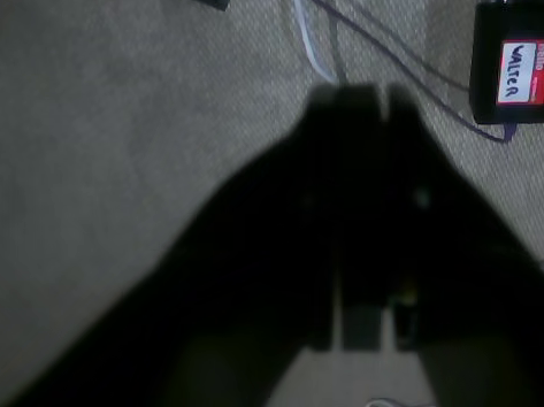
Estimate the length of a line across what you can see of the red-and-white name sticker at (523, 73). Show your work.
Actual size ≈ 5.8 cm
Endpoints: (520, 106), (528, 40)
Apparent size = sqrt((528 - 520)^2 + (106 - 40)^2) = 66 px
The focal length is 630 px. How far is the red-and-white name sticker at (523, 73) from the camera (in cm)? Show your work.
Distance from the camera = focal length * actual size / apparent size = 630 * 5.8 / 66 = 55.4 cm
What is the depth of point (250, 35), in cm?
61.9
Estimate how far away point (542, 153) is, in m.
0.72
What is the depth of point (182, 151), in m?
0.70
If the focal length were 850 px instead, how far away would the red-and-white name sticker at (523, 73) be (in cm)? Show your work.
Distance from the camera = focal length * actual size / apparent size = 850 * 5.8 / 66 = 74.7 cm
